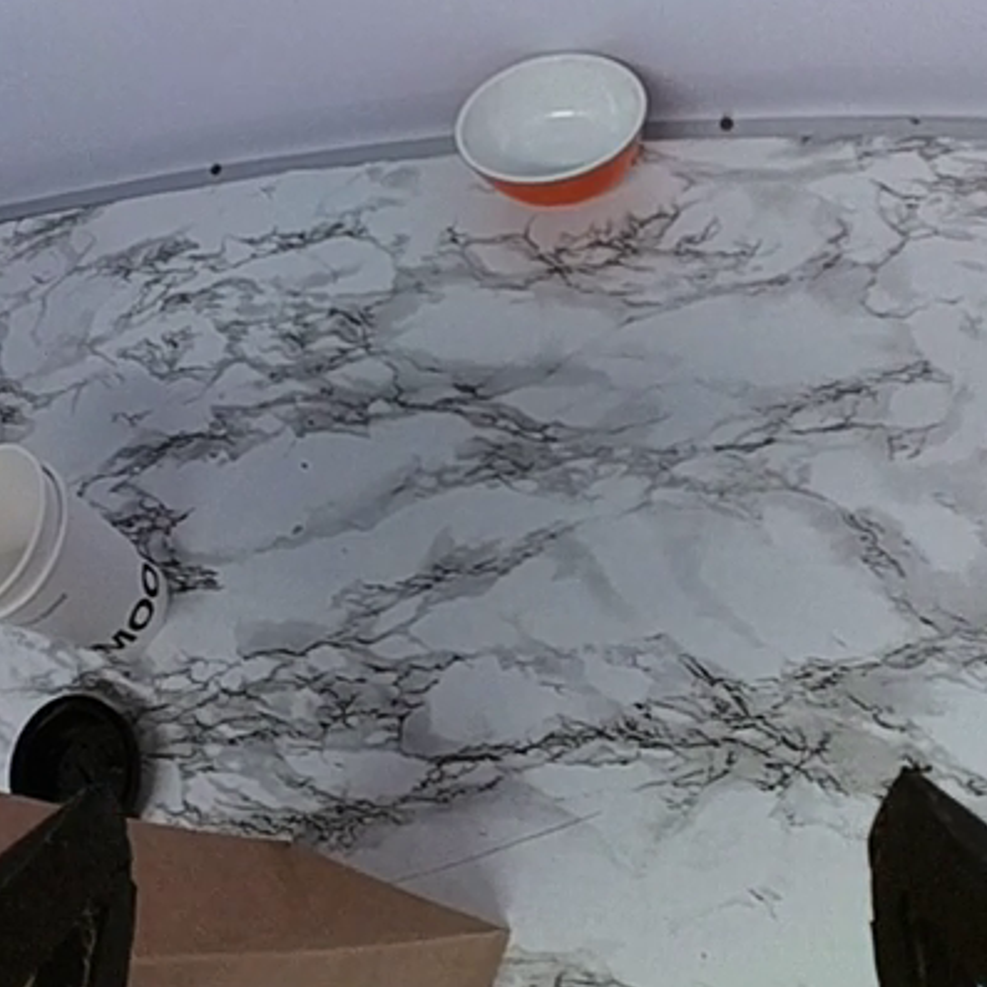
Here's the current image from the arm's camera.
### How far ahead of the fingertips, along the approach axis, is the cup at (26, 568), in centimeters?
22.0 cm more.

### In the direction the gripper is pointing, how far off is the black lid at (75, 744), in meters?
The black lid at (75, 744) is 0.235 m ahead.

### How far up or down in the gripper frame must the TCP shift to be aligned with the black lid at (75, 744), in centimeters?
The gripper should go 26.3 cm down.

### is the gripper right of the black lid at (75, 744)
yes

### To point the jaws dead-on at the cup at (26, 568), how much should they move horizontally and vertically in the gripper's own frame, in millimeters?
It's 212 mm left and 127 mm down.

